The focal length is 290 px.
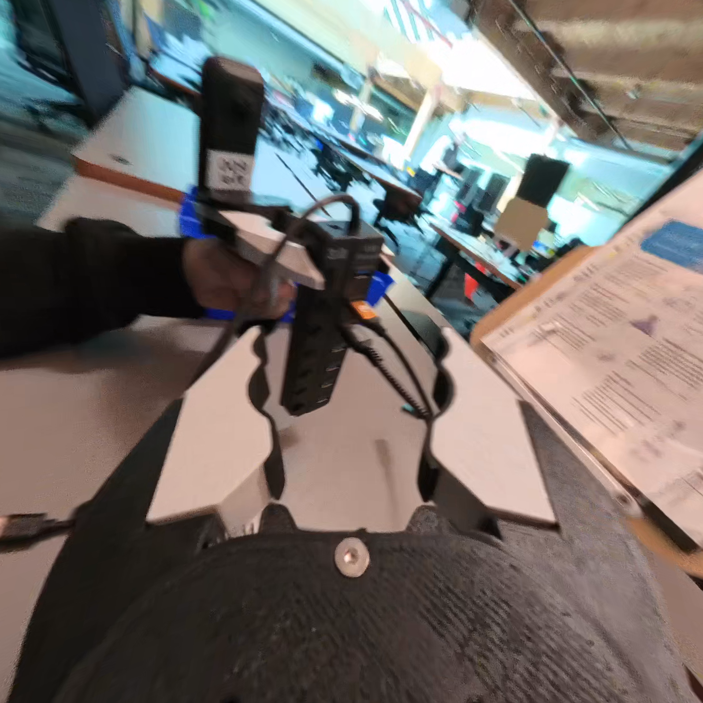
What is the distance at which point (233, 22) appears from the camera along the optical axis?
4.57 metres

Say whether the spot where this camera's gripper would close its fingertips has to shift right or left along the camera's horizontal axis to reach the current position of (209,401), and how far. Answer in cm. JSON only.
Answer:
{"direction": "left", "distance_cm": 4.2}

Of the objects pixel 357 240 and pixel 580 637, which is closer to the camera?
pixel 580 637

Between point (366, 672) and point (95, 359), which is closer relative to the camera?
point (366, 672)

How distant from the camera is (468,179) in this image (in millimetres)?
2807

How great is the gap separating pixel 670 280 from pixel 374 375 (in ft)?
1.23

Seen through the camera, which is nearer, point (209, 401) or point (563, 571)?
point (563, 571)

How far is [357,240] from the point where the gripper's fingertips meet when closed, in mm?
50

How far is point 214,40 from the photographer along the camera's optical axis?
4.59 metres

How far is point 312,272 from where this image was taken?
0.16 meters

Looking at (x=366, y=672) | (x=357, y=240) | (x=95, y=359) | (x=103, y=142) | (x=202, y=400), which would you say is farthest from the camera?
(x=103, y=142)

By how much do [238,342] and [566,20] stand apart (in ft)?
21.27

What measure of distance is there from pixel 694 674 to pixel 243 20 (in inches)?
285.27

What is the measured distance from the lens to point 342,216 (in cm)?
104.3

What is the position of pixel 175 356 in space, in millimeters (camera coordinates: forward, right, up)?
(324, -193, -5)

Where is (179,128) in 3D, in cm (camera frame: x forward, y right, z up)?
(102.8, -60.0, 77.6)

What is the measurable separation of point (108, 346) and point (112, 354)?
0.01 metres

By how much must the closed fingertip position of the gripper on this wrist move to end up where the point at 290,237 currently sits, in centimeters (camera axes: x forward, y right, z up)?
(1.4, -3.5, 5.0)

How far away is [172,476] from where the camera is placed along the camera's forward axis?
2.60 inches

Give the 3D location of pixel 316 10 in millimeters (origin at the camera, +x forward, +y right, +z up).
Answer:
(4694, -551, 5428)

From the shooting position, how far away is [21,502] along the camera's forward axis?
0.615 feet

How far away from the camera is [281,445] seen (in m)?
0.29

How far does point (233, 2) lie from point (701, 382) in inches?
281.48

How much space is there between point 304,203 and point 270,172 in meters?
0.28

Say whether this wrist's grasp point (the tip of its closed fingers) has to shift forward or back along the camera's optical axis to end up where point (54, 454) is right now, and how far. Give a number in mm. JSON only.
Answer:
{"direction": "forward", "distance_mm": 60}

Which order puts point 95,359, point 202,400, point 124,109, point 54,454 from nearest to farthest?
point 202,400 → point 54,454 → point 95,359 → point 124,109

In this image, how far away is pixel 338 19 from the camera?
480.1 centimetres
